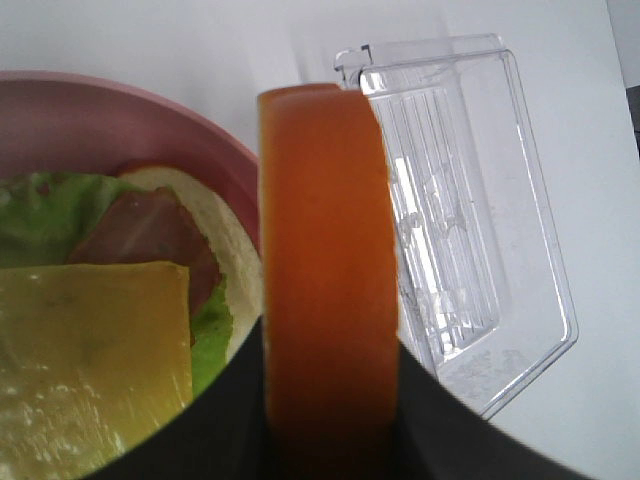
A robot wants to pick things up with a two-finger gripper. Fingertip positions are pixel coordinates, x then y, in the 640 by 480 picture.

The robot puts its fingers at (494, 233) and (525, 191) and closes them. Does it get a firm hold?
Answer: Yes

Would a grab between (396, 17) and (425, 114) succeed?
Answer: Yes

